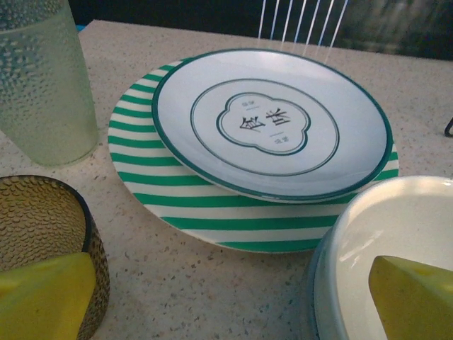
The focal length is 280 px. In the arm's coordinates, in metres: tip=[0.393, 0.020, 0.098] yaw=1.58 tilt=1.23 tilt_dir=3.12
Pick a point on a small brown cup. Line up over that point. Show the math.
Small brown cup: at (35, 227)
Going straight down, the gripper lands at: (216, 334)
Error right in the picture ≈ -0.093 m
Error up in the picture ≈ 0.031 m
Picture right, in the arm's axes = (cos(yaw), sin(yaw)) = (cos(1.58), sin(1.58)) = (-0.009, 1.000)
Picture up, in the arm's axes = (-sin(yaw), cos(yaw)) = (-1.000, -0.009)
Move = error right * picture right + error up * picture up = -0.093 * (-0.009, 1.000) + 0.031 * (-1.000, -0.009) = (-0.030, -0.093) m
Target = tip + move = (0.393, 0.020) + (-0.030, -0.093) = (0.363, -0.073) m
Length of the move = sqrt((-0.030)^2 + (-0.093)^2) = 0.098 m
Lined up to begin with (within 0.02 m)? 0.098 >= 0.02, so no
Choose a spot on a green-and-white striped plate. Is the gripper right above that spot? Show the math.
Green-and-white striped plate: at (178, 208)
Going straight down, the gripper lands at: (216, 334)
Error right in the picture ≈ -0.030 m
Error up in the picture ≈ 0.069 m
Picture right, in the arm's axes = (cos(yaw), sin(yaw)) = (cos(1.58), sin(1.58)) = (-0.009, 1.000)
Picture up, in the arm's axes = (-sin(yaw), cos(yaw)) = (-1.000, -0.009)
Move = error right * picture right + error up * picture up = -0.030 * (-0.009, 1.000) + 0.069 * (-1.000, -0.009) = (-0.069, -0.031) m
Target = tip + move = (0.393, 0.020) + (-0.069, -0.031) = (0.324, -0.011) m
Length of the move = sqrt((-0.069)^2 + (-0.031)^2) = 0.076 m
Lined up (within 0.02 m)? 0.076 >= 0.02, so no
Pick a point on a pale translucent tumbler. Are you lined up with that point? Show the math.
Pale translucent tumbler: at (42, 85)
Going straight down, the gripper lands at: (216, 334)
Error right in the picture ≈ -0.119 m
Error up in the picture ≈ 0.116 m
Picture right, in the arm's axes = (cos(yaw), sin(yaw)) = (cos(1.58), sin(1.58)) = (-0.009, 1.000)
Picture up, in the arm's axes = (-sin(yaw), cos(yaw)) = (-1.000, -0.009)
Move = error right * picture right + error up * picture up = -0.119 * (-0.009, 1.000) + 0.116 * (-1.000, -0.009) = (-0.115, -0.120) m
Target = tip + move = (0.393, 0.020) + (-0.115, -0.120) = (0.278, -0.100) m
Length of the move = sqrt((-0.115)^2 + (-0.120)^2) = 0.166 m
Lined up (within 0.02 m)? 0.166 >= 0.02, so no
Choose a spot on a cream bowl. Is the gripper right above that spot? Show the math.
Cream bowl: at (396, 241)
Going straight down, the gripper lands at: (216, 334)
Error right in the picture ≈ 0.092 m
Error up in the picture ≈ 0.035 m
Picture right, in the arm's axes = (cos(yaw), sin(yaw)) = (cos(1.58), sin(1.58)) = (-0.009, 1.000)
Picture up, in the arm's axes = (-sin(yaw), cos(yaw)) = (-1.000, -0.009)
Move = error right * picture right + error up * picture up = 0.092 * (-0.009, 1.000) + 0.035 * (-1.000, -0.009) = (-0.036, 0.092) m
Target = tip + move = (0.393, 0.020) + (-0.036, 0.092) = (0.357, 0.112) m
Length of the move = sqrt((-0.036)^2 + 0.092^2) = 0.099 m
Lined up (within 0.02 m)? 0.099 >= 0.02, so no
